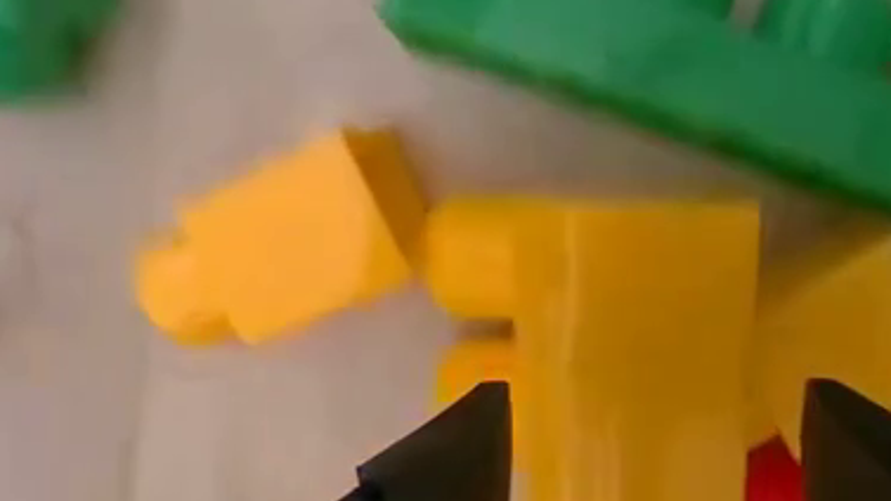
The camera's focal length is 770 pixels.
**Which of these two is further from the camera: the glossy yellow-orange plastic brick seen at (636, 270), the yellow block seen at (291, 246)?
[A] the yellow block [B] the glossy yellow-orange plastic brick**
A

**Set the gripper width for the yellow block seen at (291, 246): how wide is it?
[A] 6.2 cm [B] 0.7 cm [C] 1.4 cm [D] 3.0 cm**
D

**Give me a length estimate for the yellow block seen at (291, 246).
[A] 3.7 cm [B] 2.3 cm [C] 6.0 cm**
C

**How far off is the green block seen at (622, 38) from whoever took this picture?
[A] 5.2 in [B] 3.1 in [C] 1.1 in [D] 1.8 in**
A

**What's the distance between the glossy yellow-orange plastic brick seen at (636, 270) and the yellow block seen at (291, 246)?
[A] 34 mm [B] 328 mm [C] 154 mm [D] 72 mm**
D

